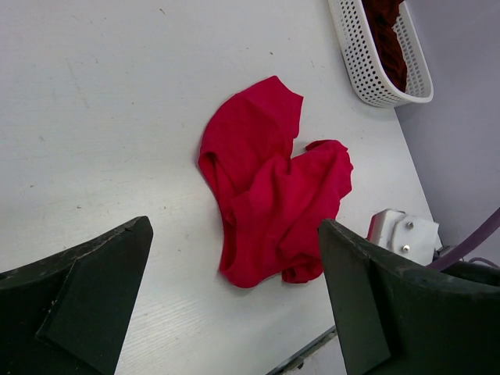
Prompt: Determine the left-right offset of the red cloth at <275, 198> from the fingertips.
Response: 4.7 centimeters to the right

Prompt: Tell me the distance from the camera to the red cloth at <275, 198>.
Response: approx. 42.3 centimeters

